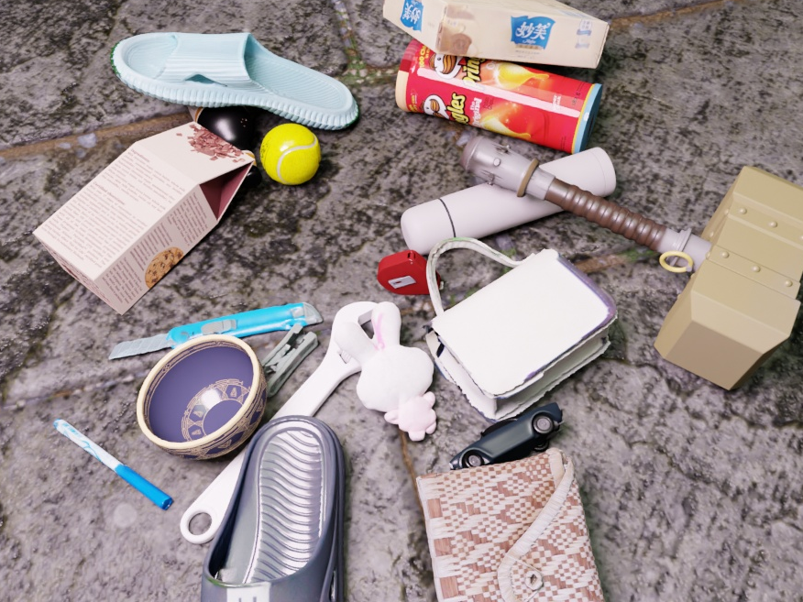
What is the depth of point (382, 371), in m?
0.74
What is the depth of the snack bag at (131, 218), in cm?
86.6
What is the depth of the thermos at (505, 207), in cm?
86.7
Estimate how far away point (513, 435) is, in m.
0.70
